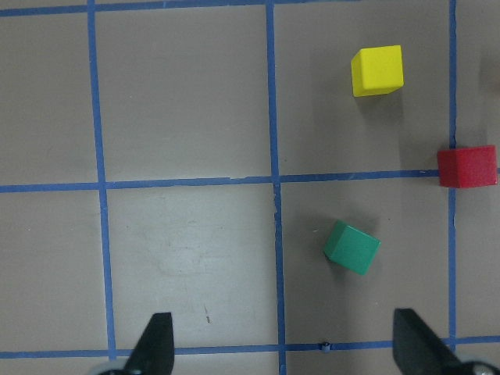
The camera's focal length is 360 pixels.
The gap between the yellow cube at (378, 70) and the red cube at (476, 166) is 0.102 m.
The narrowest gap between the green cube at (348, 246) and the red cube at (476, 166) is 0.119 m.
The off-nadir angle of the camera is 3 degrees.
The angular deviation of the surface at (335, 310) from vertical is 90 degrees.
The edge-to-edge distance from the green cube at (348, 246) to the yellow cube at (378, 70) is 0.164 m.
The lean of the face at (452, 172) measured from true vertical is 2 degrees.
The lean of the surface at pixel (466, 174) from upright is 86 degrees.
